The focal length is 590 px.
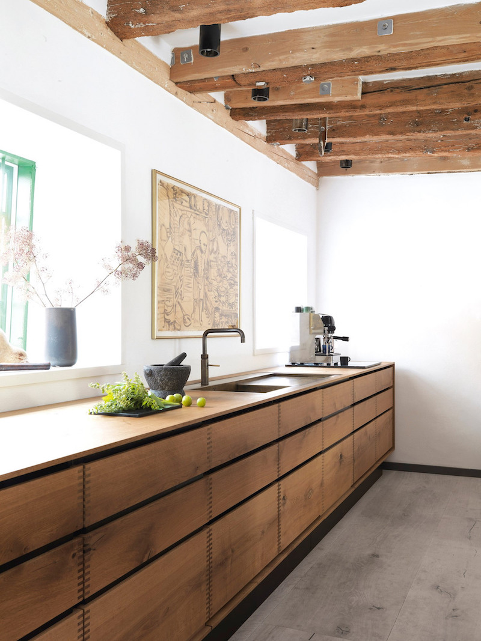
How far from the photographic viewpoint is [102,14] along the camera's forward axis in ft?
8.64

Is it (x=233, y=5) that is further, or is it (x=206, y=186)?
(x=206, y=186)

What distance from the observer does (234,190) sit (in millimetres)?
3961

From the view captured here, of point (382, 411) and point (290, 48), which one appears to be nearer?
point (290, 48)

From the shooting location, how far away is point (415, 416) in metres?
5.28

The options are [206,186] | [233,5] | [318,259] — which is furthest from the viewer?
[318,259]

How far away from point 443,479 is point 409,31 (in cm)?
362

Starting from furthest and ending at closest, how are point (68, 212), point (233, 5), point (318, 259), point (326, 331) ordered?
point (318, 259)
point (326, 331)
point (68, 212)
point (233, 5)

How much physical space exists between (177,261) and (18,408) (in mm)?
1326

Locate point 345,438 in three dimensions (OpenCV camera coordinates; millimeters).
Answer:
(679, 767, 3848)

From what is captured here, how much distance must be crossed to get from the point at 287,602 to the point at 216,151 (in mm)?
2581

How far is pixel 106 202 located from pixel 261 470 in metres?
1.42

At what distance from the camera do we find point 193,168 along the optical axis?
346 cm

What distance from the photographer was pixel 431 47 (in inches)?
112

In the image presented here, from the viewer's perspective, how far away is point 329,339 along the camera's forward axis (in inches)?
192

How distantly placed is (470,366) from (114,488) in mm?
4173

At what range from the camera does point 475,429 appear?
5.09 meters

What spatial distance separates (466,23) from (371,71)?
509mm

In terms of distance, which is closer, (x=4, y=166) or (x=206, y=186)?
(x=4, y=166)

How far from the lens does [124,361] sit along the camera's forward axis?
281 centimetres

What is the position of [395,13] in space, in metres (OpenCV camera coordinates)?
(0.76, -1.51, 2.91)

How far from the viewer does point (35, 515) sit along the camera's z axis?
1354mm

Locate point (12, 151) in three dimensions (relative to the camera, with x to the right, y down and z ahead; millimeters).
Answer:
(-1079, -804, 2816)
